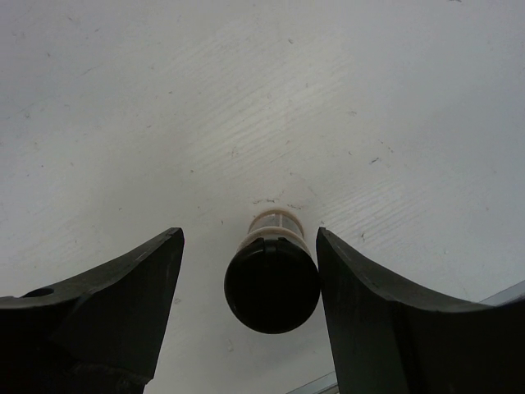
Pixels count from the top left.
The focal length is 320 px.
Q: Range to the jar? No need to be exact.
A: about 13 cm
Q: Should you shift left or right to be lined up with the jar?
A: right
